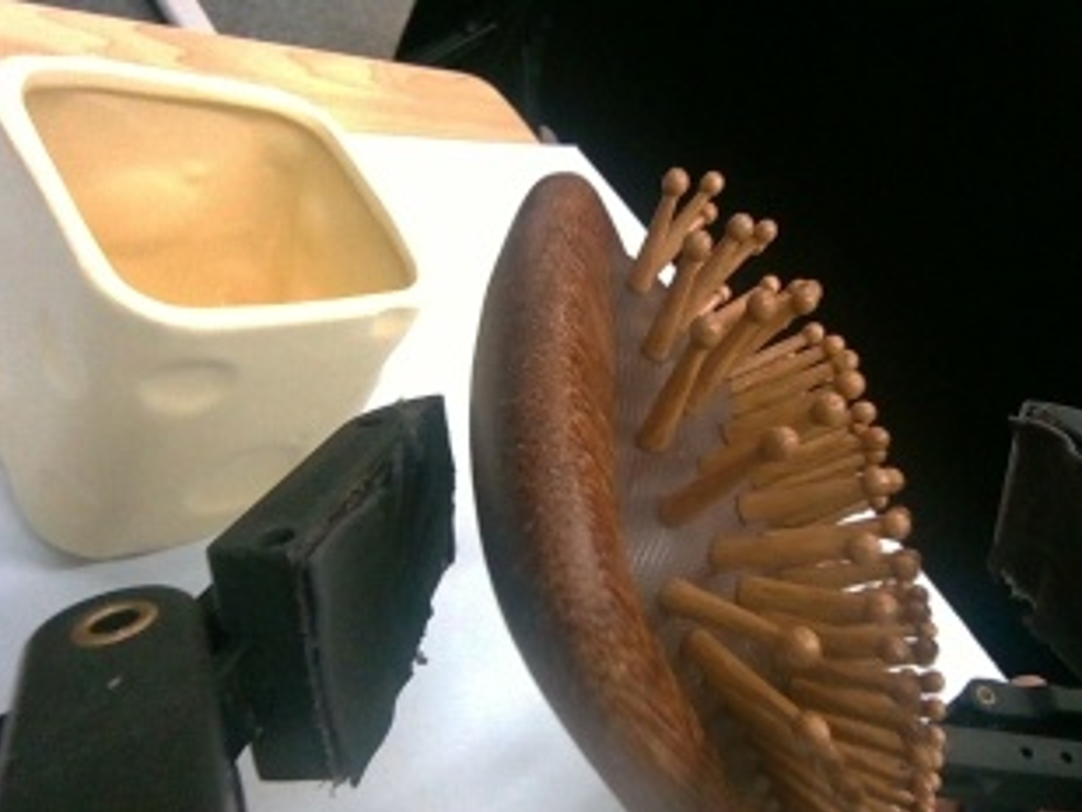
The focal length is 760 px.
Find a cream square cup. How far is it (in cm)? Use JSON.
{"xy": [148, 393], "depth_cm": 16.3}
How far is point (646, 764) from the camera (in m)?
0.073
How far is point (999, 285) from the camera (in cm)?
104.1
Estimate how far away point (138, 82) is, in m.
0.184
